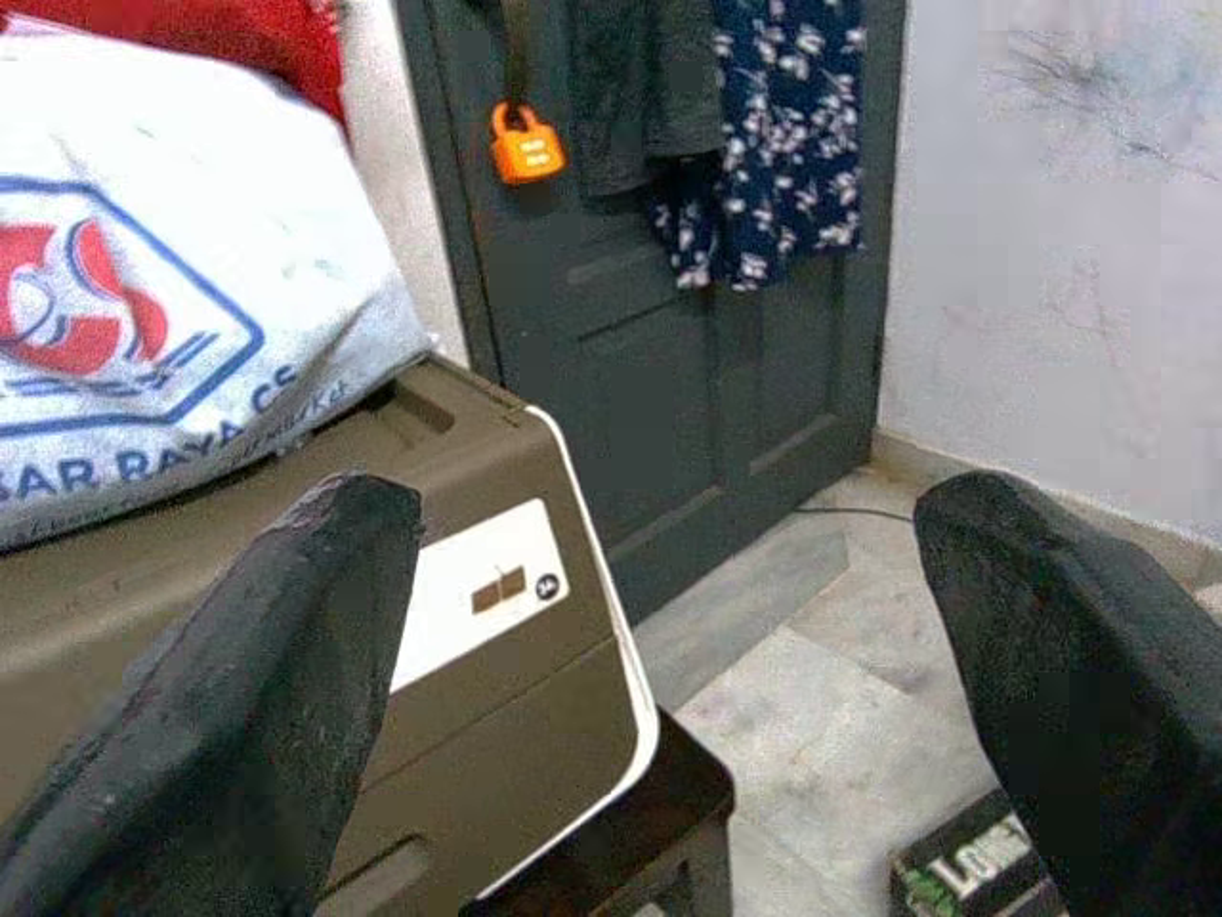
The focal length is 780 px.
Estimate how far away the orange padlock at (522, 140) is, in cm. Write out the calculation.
True span ≈ 6.9 cm
Endpoints: (491, 148), (556, 132)
Span in the image = √((556 − 491)² + (148 − 132)²) = 67 px
Distance from the camera = focal length × true span / span in the image = 780 × 6.9 / 67 = 80.3 cm
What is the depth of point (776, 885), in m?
0.842
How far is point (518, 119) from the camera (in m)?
0.792
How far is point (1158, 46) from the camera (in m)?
0.942
